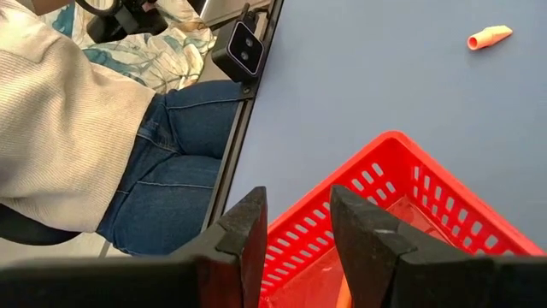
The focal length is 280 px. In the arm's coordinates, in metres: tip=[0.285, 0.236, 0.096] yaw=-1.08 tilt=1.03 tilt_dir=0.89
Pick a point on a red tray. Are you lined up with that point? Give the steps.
Red tray: pixel (402, 197)
Spot straight below the gripper: (372, 248)
Gap right in the image ≈ 0.026 m
Gap up in the image ≈ 0.027 m
Image right, in the arm's axes = (cos(yaw), sin(yaw)) = (cos(-1.08), sin(-1.08)) = (0.471, -0.882)
Image up, in the arm's axes = (-sin(yaw), cos(yaw)) = (0.882, 0.471)
Move = gap right × image right + gap up × image up = 0.026 × (0.471, -0.882) + 0.027 × (0.882, 0.471) = (0.036, -0.010) m
Target = tip + move = (0.285, 0.236) + (0.036, -0.010) = (0.321, 0.226) m
Distance to move = √(0.036² + (-0.010)²) = 0.037 m
Lined up (within 0.02 m)? 0.037 ≥ 0.02, so no
